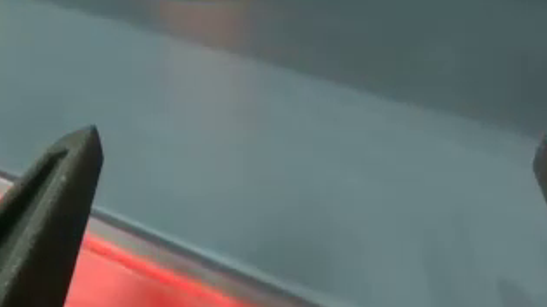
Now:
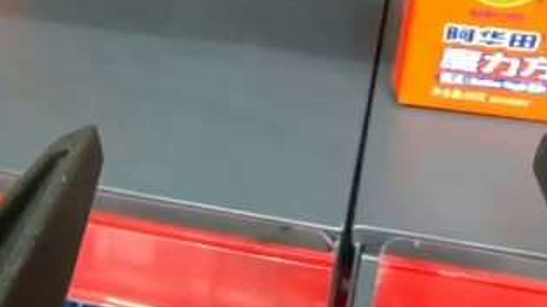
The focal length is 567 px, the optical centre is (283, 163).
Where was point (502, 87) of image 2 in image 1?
out of view
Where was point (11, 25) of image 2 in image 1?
[235, 65]
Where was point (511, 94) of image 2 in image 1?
out of view
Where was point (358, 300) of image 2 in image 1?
out of view
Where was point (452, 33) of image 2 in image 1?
out of view
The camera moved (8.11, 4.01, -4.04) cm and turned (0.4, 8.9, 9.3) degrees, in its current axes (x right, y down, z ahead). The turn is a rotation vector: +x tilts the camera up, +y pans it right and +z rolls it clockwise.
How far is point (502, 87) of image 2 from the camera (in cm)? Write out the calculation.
In image 1: out of view, so can't triangulate
Estimated depth ≈ 25.1 cm
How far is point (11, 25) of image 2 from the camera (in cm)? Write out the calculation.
In image 1: (235, 65)
Lens distortion: small
Corrected for the turn = (235, 65) rotated by (-0.4, -8.9, -9.3) degrees = (129, 83)
Shift in x = 129 - 11 = 118 px
Pixels from centre = 129 - 283 = -154 px
Depth = (focal length · move right - pixels from centre · move ahead) / shift = (567 · 8.11 - (-154) · (-4.04)) / 118 = (4598.37 - 622.16) / 118 = 3976.21 / 118 = 33.7 cm
